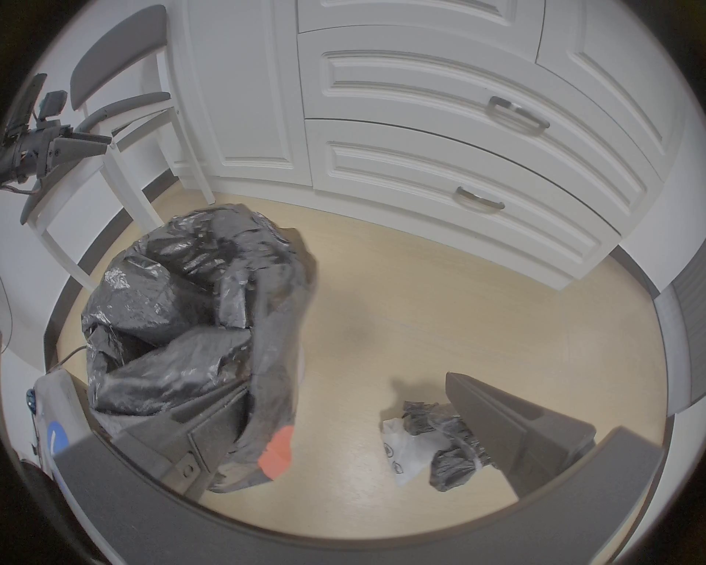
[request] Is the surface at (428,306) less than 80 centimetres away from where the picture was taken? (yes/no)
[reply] yes
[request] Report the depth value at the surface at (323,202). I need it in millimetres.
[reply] 517 millimetres
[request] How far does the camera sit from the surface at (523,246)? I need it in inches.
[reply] 14.3 inches
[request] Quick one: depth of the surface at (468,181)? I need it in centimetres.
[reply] 31.9 centimetres
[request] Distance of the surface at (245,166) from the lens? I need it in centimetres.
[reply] 47.9 centimetres
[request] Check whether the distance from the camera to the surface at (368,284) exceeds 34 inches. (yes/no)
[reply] no
